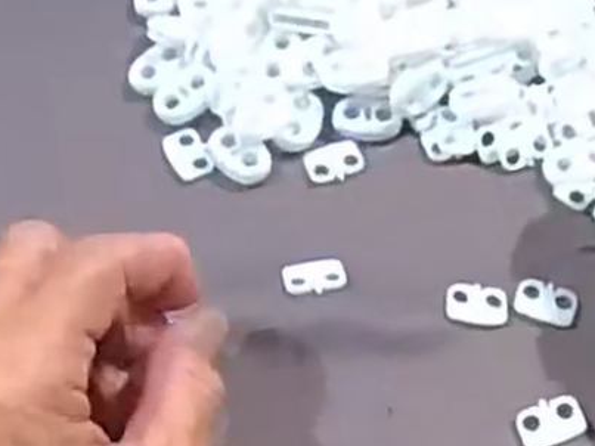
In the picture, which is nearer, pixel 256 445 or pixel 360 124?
pixel 256 445

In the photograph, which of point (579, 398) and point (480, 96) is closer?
point (579, 398)

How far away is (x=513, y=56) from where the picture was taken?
0.379 metres

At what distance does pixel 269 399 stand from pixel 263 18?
131mm

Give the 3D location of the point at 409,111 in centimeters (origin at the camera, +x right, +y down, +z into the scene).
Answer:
(3.6, -3.6, 37.3)

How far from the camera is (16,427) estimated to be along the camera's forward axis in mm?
250

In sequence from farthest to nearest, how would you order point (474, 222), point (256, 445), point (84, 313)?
point (474, 222)
point (256, 445)
point (84, 313)

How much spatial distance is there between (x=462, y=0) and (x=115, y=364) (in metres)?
0.169

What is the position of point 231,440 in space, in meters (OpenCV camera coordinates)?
(-0.019, 0.061, 0.320)

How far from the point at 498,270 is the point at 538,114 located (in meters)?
0.057

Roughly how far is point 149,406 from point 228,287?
70 mm

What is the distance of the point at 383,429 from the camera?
32.5 cm

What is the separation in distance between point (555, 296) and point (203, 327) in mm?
111

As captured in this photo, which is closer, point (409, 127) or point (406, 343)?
point (406, 343)

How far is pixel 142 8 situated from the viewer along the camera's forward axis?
400mm

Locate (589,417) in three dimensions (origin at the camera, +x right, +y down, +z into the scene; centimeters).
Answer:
(8.4, 5.6, 32.7)

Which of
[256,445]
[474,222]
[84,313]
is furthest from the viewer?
[474,222]

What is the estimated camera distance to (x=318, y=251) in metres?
0.353

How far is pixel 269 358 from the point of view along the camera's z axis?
0.333m

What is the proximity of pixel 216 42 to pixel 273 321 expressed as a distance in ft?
0.326

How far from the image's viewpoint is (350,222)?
0.359 metres

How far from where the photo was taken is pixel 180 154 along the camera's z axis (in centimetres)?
37.3

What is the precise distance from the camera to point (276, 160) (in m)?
0.371
